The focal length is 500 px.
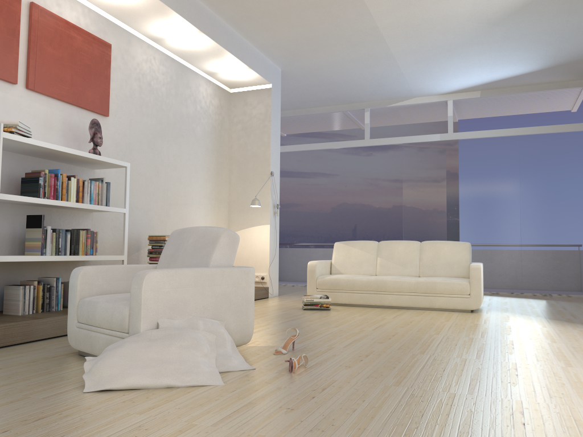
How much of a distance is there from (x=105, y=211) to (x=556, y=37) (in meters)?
6.13

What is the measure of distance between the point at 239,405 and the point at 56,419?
0.75 metres

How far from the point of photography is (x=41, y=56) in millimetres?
4615

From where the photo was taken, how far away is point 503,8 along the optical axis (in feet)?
19.6

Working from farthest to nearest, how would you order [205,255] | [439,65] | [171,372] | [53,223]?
[439,65], [53,223], [205,255], [171,372]

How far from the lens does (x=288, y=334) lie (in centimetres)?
417

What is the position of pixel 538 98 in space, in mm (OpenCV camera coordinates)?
(4438, -2165, 9080)

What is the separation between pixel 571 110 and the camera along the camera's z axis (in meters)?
9.80

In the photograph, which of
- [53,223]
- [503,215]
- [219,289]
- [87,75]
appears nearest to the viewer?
[219,289]

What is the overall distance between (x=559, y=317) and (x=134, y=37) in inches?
226

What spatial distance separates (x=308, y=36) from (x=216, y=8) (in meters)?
1.37

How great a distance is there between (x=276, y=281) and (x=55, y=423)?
5791 mm

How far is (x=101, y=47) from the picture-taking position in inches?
209

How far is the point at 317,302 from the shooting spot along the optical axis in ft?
19.6

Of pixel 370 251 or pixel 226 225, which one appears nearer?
pixel 370 251

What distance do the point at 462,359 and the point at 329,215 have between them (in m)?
11.5

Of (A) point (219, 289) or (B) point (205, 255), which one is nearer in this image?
(A) point (219, 289)

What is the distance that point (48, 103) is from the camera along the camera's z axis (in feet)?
15.5

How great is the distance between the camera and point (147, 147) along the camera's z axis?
19.8 feet

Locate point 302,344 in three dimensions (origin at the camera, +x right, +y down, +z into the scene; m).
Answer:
(0.08, 0.93, 3.74)

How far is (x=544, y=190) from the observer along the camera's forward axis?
851 cm

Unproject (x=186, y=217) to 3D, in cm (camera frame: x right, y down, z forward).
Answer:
(-141, -1, 677)
